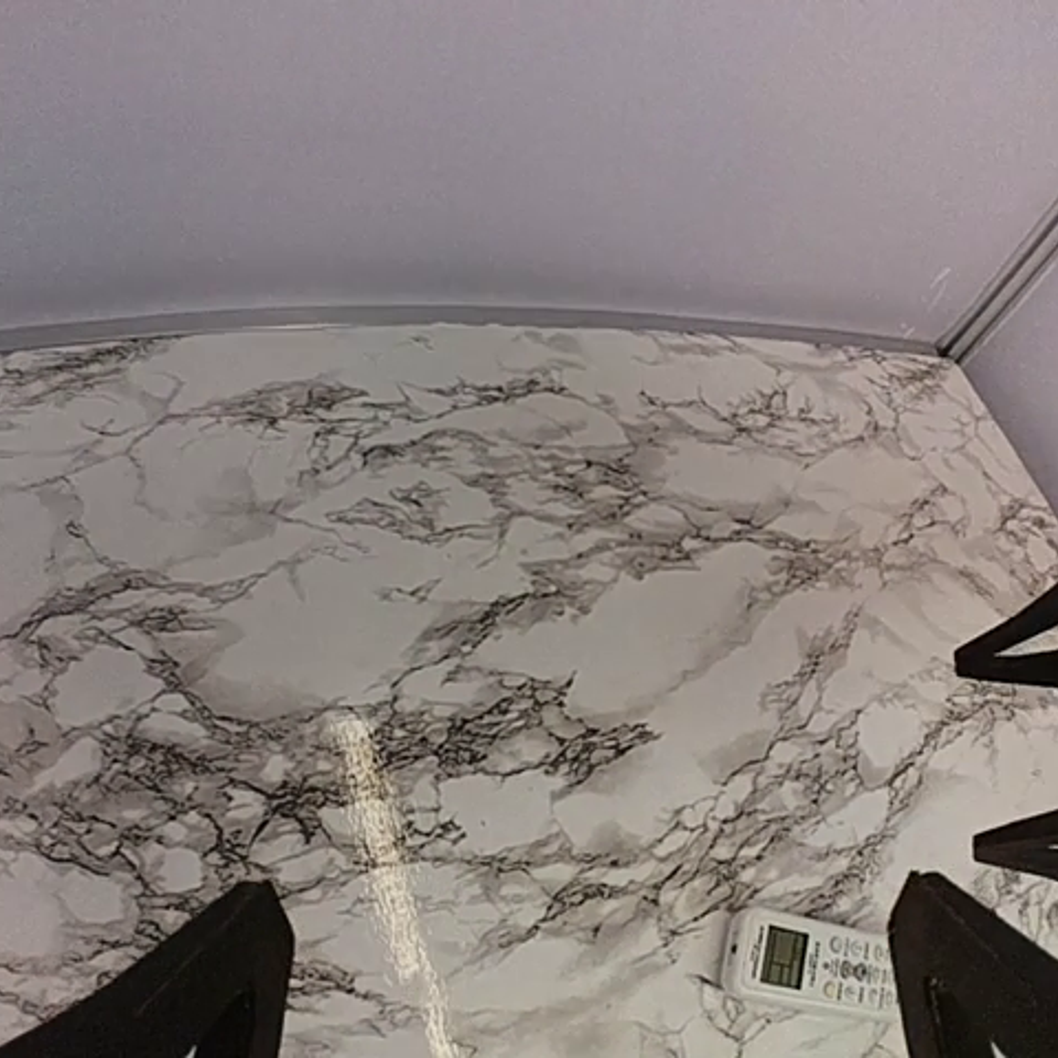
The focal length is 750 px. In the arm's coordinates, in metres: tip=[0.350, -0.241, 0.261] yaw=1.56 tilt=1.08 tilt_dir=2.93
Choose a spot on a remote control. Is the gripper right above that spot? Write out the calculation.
Remote control: pixel (785, 959)
Where the gripper would land: (394, 978)
Offset right in the picture: about 0.191 m
Offset up in the picture: about 0.009 m
Picture right, in the arm's axes = (cos(yaw), sin(yaw)) = (cos(1.56), sin(1.56)) = (0.011, 1.000)
Picture up, in the arm's axes = (-sin(yaw), cos(yaw)) = (-1.000, 0.011)
Move = offset right * picture right + offset up * picture up = 0.191 * (0.011, 1.000) + 0.009 * (-1.000, 0.011) = (-0.007, 0.191) m
New position = tip + move = (0.350, -0.241) + (-0.007, 0.191) = (0.343, -0.050) m
Distance to move = sqrt((-0.007)^2 + 0.191^2) = 0.191 m
Lined up (within 0.02 m)? 0.191 >= 0.02, so no
